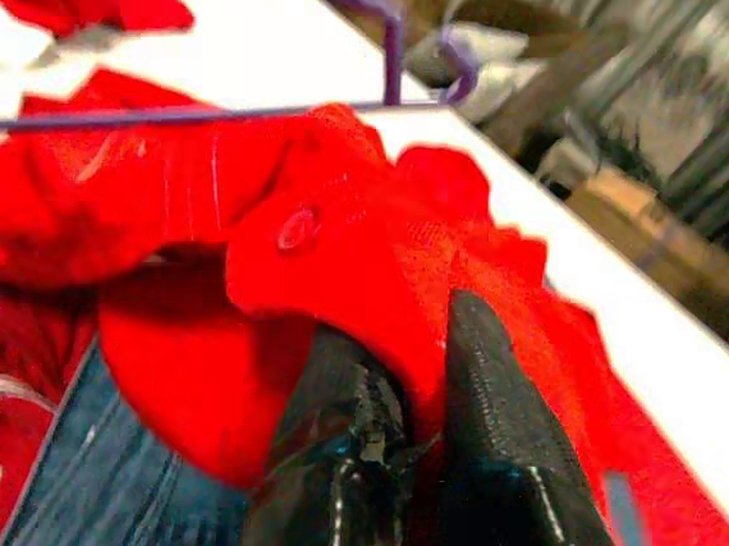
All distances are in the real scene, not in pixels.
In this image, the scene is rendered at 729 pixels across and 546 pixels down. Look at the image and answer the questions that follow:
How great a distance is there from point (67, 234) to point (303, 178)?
0.094 metres

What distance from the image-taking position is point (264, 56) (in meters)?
0.607

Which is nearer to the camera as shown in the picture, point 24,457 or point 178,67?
point 24,457

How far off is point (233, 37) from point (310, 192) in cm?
55.9

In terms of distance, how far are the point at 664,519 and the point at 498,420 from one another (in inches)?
14.65

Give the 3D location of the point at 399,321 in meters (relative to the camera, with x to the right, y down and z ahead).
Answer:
(0.005, 0.007, 0.069)

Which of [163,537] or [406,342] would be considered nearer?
[406,342]

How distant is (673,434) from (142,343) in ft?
1.462

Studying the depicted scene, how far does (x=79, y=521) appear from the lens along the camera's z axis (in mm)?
181

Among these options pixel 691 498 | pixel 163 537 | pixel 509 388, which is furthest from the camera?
pixel 691 498

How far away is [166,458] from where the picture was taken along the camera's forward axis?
20.6 centimetres

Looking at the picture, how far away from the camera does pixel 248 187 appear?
7.42 inches

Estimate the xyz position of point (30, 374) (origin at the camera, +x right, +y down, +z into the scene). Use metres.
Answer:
(-0.139, 0.042, 0.212)

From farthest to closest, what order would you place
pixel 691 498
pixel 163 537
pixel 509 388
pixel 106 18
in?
pixel 106 18
pixel 691 498
pixel 163 537
pixel 509 388

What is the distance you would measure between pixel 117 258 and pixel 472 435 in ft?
0.582

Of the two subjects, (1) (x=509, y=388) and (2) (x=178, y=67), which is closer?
(1) (x=509, y=388)

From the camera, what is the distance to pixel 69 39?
458mm

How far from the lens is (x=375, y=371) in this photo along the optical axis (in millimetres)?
65

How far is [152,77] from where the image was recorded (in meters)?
0.476

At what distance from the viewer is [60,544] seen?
17.4 cm

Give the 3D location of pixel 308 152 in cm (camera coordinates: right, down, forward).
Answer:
(-1.9, -4.1, 17.4)

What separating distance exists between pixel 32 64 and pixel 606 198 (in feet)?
3.954

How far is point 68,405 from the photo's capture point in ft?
0.677
